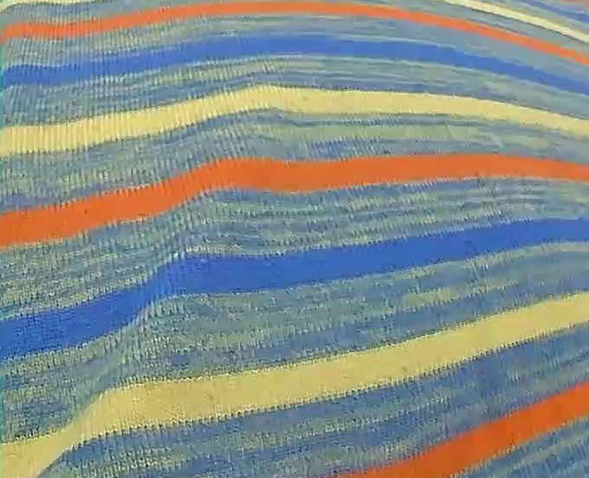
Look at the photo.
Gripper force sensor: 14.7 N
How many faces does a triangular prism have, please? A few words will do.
Five faces
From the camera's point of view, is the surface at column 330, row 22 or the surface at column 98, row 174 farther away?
surface at column 330, row 22
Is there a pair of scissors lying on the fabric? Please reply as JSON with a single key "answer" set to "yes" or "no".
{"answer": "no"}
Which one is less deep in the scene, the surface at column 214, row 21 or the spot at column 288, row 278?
spot at column 288, row 278
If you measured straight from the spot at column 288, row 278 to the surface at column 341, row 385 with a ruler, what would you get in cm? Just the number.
2.6
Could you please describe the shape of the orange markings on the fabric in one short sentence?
They are long, gently curving bands.
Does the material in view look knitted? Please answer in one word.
Yes
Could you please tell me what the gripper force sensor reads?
14.7 N
